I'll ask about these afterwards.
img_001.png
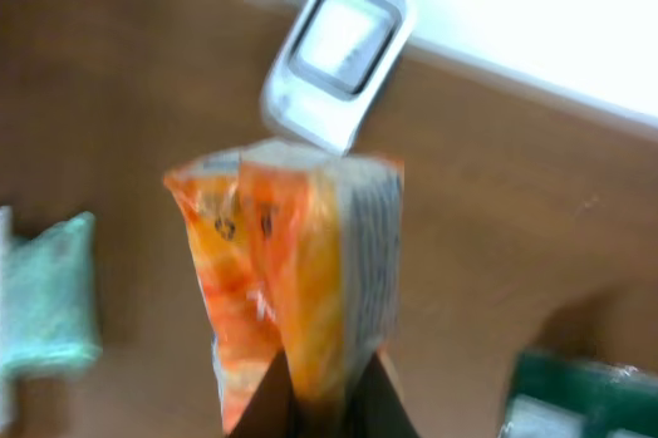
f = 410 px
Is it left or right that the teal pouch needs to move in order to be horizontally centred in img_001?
Right.
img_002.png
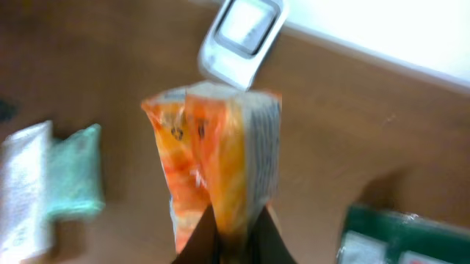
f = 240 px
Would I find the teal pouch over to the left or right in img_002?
Left.
